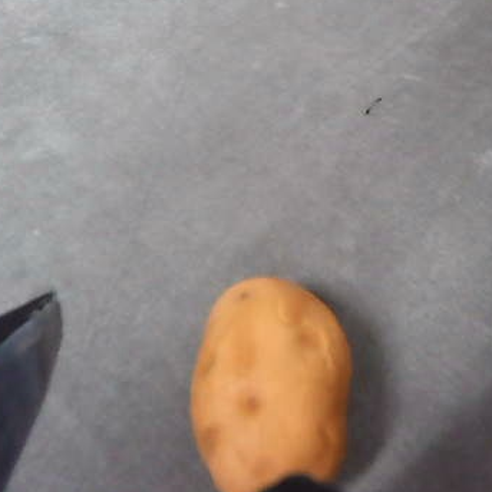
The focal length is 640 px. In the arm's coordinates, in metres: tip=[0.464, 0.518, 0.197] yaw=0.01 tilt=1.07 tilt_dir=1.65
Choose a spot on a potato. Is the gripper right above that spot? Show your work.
Potato: pixel (271, 389)
Where the gripper would land: (327, 483)
Error right in the image ≈ -0.018 m
Error up in the image ≈ 0.027 m
Image right, in the arm's axes = (cos(yaw), sin(yaw)) = (cos(0.01), sin(0.01)) = (1.000, 0.010)
Image up, in the arm's axes = (-sin(yaw), cos(yaw)) = (-0.010, 1.000)
Move = error right × image right + error up × image up = -0.018 × (1.000, 0.010) + 0.027 × (-0.010, 1.000) = (-0.018, 0.027) m
New position = tip + move = (0.464, 0.518) + (-0.018, 0.027) = (0.446, 0.545) m
Distance to move = √((-0.018)² + 0.027²) = 0.032 m
Lined up (within 0.02 m)? 0.032 ≥ 0.02, so no
